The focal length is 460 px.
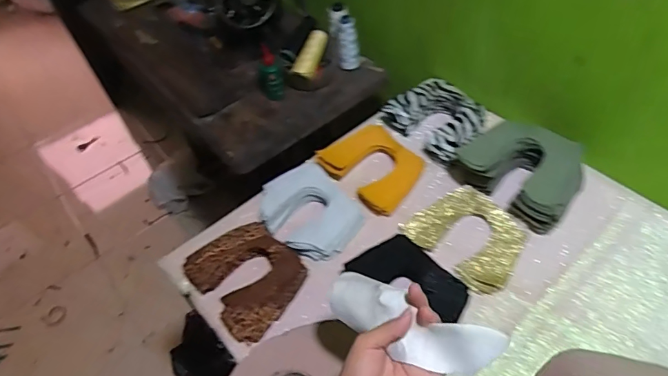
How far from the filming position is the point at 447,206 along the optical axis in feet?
2.34

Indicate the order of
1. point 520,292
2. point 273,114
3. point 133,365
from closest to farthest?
1. point 520,292
2. point 273,114
3. point 133,365

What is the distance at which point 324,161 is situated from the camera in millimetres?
760

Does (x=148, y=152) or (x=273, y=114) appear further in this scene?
(x=148, y=152)

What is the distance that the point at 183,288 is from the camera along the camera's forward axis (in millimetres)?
680

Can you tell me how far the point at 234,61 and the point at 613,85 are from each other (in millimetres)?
752

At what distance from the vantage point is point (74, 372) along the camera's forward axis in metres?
1.41

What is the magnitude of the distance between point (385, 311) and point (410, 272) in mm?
195

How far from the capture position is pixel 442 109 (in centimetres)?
84.7

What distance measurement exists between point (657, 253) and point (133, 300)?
1414 mm

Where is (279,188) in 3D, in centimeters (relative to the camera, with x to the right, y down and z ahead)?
(-8.7, 0.1, 73.3)

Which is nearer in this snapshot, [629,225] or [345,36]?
[629,225]

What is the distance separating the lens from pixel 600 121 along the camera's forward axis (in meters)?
0.69

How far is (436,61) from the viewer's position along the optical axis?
896 millimetres

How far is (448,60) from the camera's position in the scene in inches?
34.05

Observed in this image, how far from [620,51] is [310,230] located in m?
0.50

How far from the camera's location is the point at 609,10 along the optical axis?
58.2 centimetres

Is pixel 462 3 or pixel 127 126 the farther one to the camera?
pixel 127 126

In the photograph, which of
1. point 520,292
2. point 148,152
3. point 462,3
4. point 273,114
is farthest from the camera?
point 148,152

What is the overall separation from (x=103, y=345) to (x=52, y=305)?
0.28 meters

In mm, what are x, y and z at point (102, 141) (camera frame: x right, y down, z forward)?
(-1083, -220, 2153)

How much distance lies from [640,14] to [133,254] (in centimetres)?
167.1

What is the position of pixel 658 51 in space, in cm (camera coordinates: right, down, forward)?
(41.6, -17.5, 57.0)
